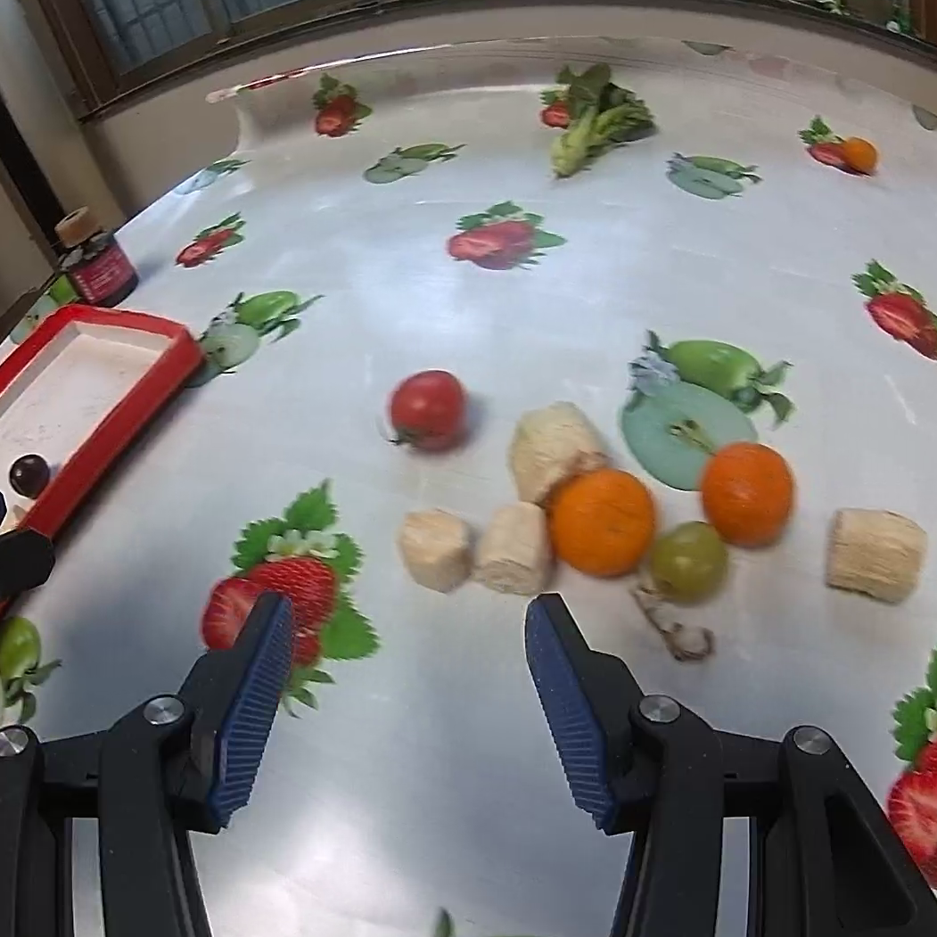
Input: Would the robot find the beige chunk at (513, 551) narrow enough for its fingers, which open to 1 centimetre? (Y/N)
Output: N
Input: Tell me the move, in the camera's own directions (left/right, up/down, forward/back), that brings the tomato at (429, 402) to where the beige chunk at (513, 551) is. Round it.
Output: right by 2 centimetres, down by 5 centimetres and back by 5 centimetres
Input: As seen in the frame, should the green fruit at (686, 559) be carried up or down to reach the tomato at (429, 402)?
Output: up
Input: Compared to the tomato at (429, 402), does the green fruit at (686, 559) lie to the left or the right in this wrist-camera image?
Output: right
